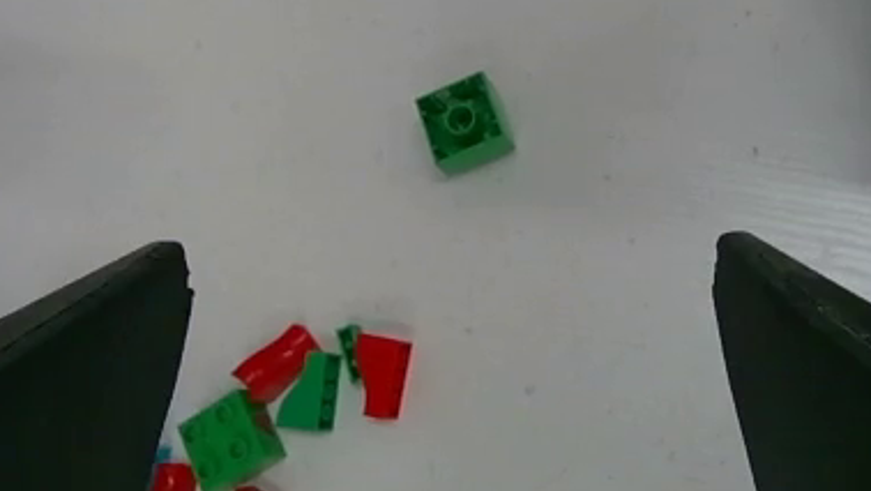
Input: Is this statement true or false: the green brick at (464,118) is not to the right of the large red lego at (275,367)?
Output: False
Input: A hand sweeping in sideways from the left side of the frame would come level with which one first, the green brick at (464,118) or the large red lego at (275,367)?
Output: The large red lego
